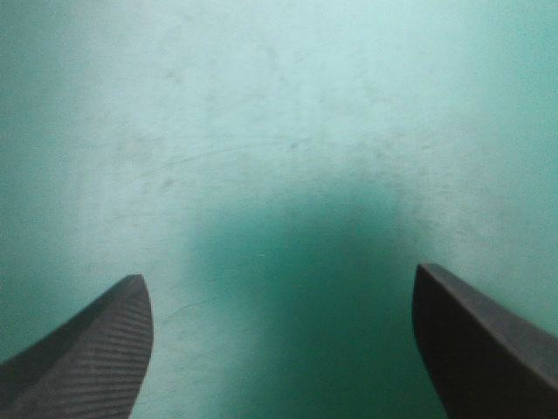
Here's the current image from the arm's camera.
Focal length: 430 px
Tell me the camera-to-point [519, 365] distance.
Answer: 2.9 inches
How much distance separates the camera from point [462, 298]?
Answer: 3.8 inches
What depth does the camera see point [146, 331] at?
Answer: 4.6 inches
